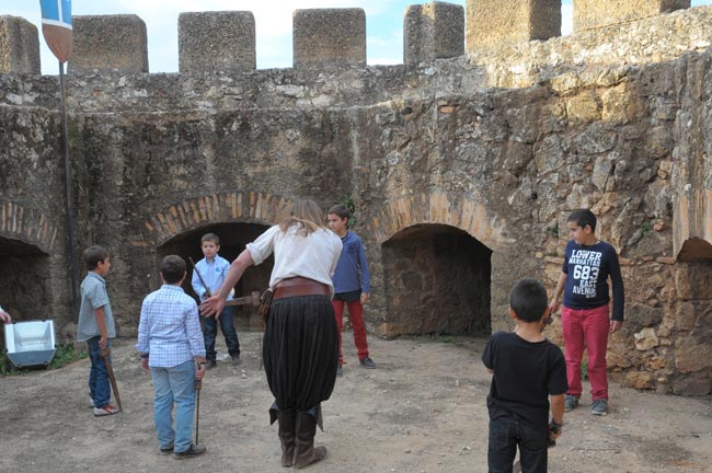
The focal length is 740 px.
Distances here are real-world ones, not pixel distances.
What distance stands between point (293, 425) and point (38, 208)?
3.98 metres

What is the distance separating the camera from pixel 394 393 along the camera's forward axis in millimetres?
5383

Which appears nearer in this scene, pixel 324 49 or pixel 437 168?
pixel 437 168

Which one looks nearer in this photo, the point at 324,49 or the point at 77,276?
the point at 77,276

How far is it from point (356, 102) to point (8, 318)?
19.0ft

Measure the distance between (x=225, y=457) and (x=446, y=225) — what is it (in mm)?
3142

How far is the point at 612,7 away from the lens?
298 inches

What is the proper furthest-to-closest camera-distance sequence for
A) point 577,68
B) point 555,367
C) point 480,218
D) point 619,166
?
point 577,68 > point 480,218 > point 619,166 > point 555,367

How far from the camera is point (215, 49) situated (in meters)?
8.98

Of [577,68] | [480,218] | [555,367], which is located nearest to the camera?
[555,367]

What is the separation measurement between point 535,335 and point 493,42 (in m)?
6.31

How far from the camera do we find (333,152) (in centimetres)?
739

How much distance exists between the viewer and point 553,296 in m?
5.47

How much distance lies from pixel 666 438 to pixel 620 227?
1.56 meters

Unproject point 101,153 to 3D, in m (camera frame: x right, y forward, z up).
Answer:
(-2.52, 7.27, 0.82)

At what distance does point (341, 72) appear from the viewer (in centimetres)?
915

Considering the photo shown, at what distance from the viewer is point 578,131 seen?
551 centimetres

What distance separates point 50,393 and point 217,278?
1522mm

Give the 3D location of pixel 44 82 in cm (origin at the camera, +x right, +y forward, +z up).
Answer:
(-388, 916, 192)

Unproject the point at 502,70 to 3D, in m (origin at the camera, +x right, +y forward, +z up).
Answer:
(1.72, 8.63, 1.95)

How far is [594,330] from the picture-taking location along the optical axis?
4727mm

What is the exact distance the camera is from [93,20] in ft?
29.5

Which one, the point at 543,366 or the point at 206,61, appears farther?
the point at 206,61
